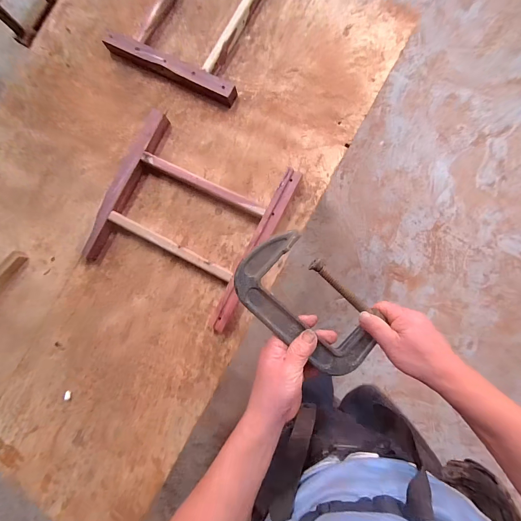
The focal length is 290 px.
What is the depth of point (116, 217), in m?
0.548
